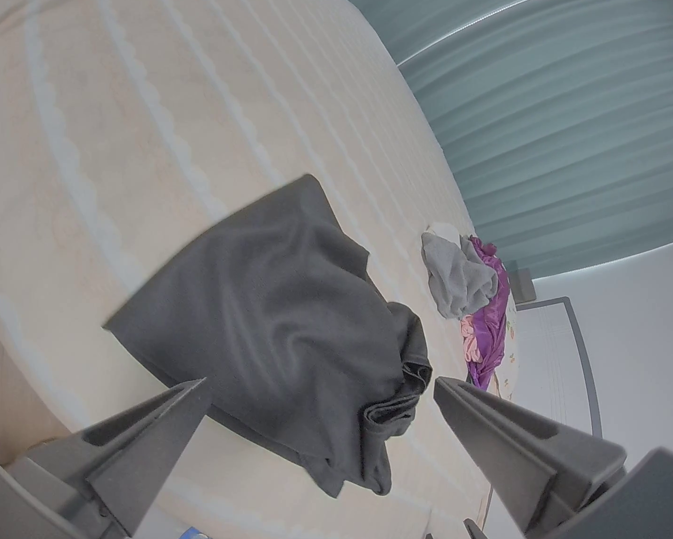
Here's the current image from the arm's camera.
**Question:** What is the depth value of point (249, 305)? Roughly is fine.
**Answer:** 158 mm

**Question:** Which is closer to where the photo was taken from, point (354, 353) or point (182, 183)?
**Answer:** point (182, 183)

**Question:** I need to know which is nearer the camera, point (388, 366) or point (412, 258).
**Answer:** point (388, 366)

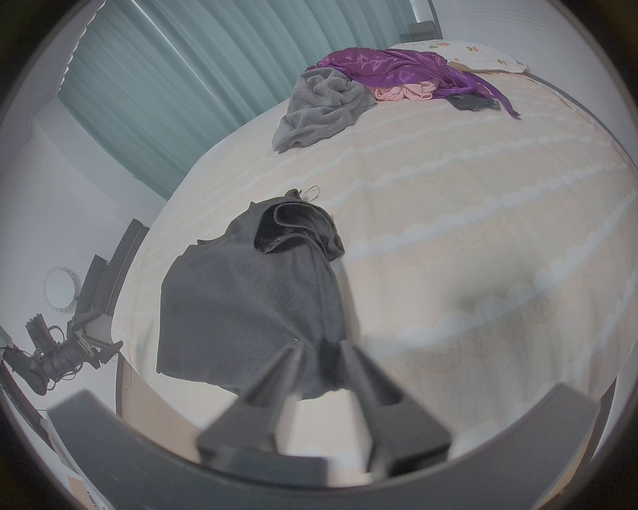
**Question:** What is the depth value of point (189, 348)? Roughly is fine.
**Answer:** 173 mm

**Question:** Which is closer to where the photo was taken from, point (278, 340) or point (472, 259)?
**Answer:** point (472, 259)

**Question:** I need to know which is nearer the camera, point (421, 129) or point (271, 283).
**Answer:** point (271, 283)

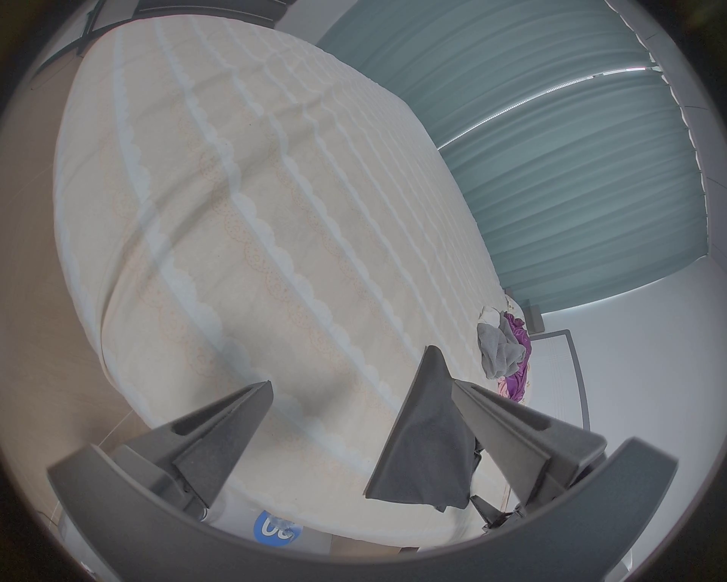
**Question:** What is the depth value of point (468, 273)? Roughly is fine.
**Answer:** 579 mm

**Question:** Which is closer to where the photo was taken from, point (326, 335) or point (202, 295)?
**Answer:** point (202, 295)

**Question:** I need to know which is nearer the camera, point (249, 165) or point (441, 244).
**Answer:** point (249, 165)

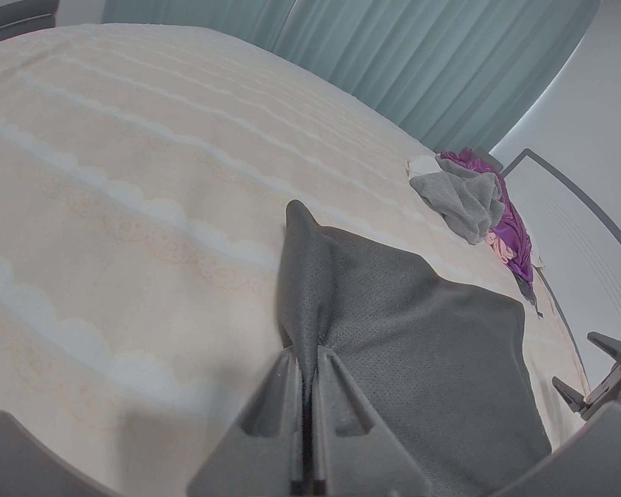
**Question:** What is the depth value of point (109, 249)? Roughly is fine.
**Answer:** 82 mm

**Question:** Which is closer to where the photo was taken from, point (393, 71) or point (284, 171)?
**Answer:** point (284, 171)

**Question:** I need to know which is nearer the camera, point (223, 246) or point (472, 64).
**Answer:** point (223, 246)

